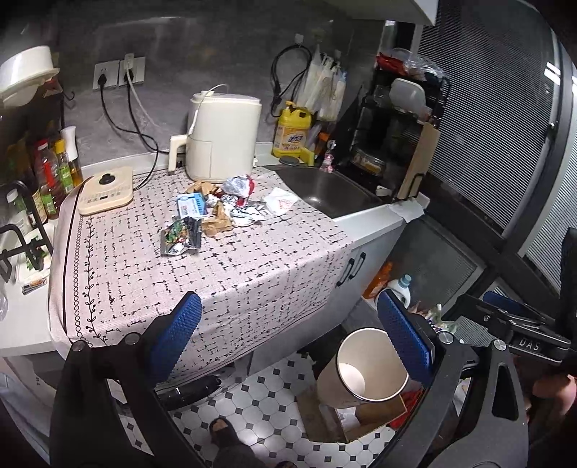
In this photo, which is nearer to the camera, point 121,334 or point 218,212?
point 121,334

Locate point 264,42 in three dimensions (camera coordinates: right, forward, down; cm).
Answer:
(-8.6, 58.5, -68.5)

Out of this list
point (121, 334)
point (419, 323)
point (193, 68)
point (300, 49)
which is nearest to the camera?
point (419, 323)

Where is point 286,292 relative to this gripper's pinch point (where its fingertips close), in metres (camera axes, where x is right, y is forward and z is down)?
(-0.002, 0.337, 0.100)

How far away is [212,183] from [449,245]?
96.5cm

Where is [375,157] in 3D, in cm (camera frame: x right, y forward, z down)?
(34.1, 77.9, -28.5)

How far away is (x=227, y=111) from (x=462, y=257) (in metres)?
1.034

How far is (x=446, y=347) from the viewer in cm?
6.1

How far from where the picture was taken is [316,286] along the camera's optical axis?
54.6 cm

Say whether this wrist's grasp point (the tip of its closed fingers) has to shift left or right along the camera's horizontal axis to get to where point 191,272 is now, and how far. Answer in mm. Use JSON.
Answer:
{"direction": "left", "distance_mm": 169}

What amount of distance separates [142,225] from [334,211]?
2.380 feet

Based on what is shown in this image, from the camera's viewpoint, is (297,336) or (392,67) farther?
(297,336)

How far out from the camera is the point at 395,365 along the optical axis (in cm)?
53.6

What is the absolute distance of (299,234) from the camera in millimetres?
506

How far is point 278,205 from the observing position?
0.583 metres

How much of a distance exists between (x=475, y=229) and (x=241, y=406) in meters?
1.337

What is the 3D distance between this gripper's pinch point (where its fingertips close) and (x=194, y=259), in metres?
0.307

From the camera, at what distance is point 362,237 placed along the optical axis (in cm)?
55.5

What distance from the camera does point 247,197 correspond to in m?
0.519

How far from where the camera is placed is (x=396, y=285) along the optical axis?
3.100ft

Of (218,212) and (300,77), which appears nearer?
(218,212)

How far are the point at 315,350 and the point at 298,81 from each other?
136.0 cm

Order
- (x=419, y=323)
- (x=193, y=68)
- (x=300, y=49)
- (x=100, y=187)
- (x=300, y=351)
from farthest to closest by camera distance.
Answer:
(x=300, y=351) > (x=300, y=49) > (x=193, y=68) > (x=100, y=187) > (x=419, y=323)

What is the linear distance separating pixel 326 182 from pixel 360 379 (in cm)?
79.3

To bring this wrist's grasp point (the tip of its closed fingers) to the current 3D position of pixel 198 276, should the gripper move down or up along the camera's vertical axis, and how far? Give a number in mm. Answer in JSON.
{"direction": "down", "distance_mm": 45}

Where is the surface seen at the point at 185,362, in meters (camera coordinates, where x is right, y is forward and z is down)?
(-0.214, 0.366, 0.274)

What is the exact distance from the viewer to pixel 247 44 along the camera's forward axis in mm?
564
